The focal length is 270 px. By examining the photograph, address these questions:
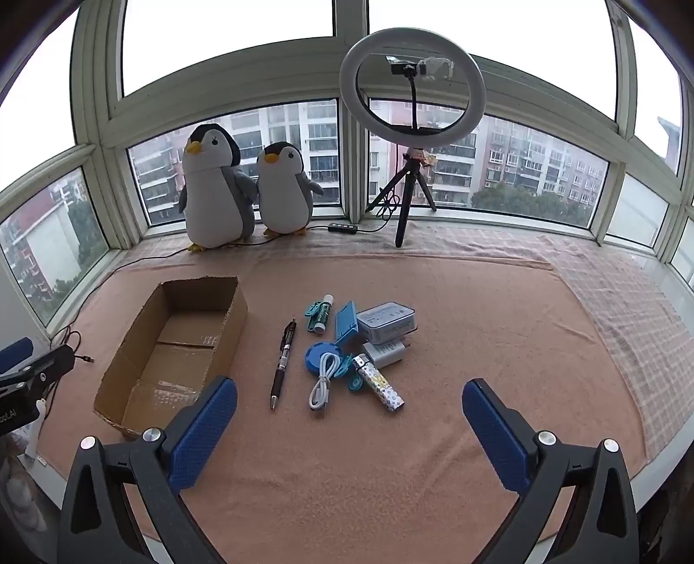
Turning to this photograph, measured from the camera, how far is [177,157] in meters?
0.558

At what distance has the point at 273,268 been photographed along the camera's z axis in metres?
0.510

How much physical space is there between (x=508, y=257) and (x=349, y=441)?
52.3 centimetres

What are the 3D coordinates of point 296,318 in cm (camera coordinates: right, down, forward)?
(-8.0, 2.6, 40.7)

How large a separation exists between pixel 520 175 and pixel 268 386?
823 millimetres

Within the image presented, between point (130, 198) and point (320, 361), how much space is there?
0.779 meters

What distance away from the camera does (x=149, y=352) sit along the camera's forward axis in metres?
0.342

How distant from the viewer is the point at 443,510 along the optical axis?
19.8cm

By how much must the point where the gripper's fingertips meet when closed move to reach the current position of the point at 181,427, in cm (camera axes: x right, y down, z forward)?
(-5.5, 0.4, -6.2)

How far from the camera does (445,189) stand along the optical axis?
653mm

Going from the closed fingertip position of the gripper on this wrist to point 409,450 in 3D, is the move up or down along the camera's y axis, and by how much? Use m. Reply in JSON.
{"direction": "down", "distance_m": 0.126}

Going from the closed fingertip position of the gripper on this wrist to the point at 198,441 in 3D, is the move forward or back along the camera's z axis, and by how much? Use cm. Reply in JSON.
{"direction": "back", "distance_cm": 6.0}

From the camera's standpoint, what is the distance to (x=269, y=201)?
0.546m

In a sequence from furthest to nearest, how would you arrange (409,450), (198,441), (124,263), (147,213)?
(147,213) > (124,263) > (409,450) > (198,441)

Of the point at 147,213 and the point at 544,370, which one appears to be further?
the point at 147,213

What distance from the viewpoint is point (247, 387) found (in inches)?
12.45

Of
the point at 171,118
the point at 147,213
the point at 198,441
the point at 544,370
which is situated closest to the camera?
the point at 198,441

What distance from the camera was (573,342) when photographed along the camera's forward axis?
0.345m

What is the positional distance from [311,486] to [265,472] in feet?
0.169

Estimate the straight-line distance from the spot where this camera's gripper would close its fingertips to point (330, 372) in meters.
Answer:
0.193

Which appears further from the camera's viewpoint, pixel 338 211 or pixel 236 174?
pixel 338 211

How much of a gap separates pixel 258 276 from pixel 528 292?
532 mm

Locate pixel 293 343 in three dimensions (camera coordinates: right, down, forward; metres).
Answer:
(-0.077, 0.060, 0.372)

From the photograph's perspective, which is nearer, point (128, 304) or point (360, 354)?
point (360, 354)

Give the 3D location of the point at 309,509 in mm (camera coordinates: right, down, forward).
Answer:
(-39, 208, 207)

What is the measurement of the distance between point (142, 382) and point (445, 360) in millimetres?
448

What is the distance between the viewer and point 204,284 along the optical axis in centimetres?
38.9
